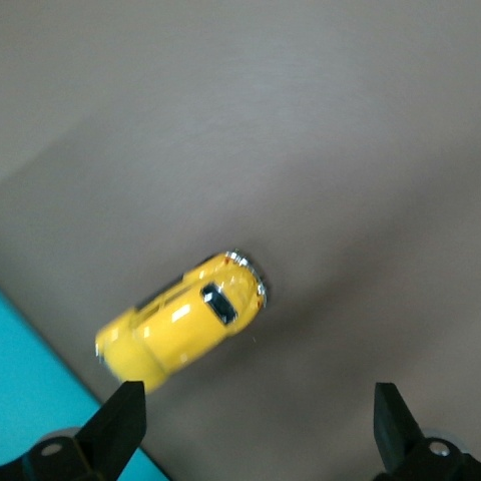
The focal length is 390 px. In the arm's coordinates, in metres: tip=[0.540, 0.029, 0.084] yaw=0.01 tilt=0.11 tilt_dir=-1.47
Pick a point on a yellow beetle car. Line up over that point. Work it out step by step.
Yellow beetle car: at (160, 335)
Going straight down, the gripper lands at: (268, 314)
Gap right in the picture: about -0.058 m
Gap up in the picture: about 0.004 m
Picture right, in the arm's axes = (cos(yaw), sin(yaw)) = (cos(0.01), sin(0.01)) = (1.000, 0.010)
Picture up, in the arm's axes = (-sin(yaw), cos(yaw)) = (-0.010, 1.000)
Move = gap right * picture right + gap up * picture up = -0.058 * (1.000, 0.010) + 0.004 * (-0.010, 1.000) = (-0.058, 0.003) m
Goal = tip + move = (0.540, 0.029) + (-0.058, 0.003) = (0.482, 0.032) m
Distance to move = sqrt((-0.058)^2 + 0.003^2) = 0.058 m
Lined up before the move (within 0.02 m)? 0.058 >= 0.02, so no
